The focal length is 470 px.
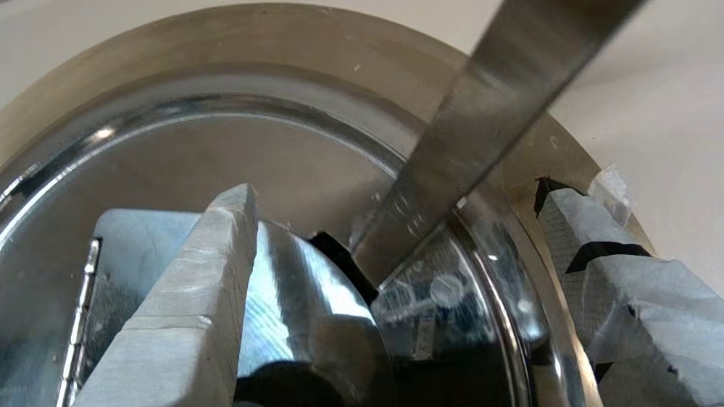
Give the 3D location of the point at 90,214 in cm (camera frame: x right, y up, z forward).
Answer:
(-7.3, -0.3, 12.6)

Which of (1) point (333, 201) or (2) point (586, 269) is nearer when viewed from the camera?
(2) point (586, 269)

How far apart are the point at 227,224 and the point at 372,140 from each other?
0.081m

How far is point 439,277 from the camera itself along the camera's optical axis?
0.102 metres

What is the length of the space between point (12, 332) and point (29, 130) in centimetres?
8.6

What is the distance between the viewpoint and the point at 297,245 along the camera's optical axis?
11.0 centimetres

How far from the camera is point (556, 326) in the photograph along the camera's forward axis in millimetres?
121

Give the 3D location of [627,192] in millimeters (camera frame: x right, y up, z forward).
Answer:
(75, 3, 131)

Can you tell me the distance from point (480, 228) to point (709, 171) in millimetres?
65

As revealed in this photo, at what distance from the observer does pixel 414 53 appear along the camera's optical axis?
6.19 inches

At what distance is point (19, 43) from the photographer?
0.198 metres

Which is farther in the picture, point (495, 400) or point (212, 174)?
point (212, 174)

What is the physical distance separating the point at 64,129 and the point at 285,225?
0.364ft

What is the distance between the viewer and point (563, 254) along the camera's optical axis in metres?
0.080

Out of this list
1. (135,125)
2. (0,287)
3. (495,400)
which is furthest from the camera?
(135,125)

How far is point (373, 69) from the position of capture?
159 mm

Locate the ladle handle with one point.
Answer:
(498, 114)

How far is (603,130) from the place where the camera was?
13.7cm

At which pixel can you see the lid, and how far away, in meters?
(186, 149), 0.145 meters
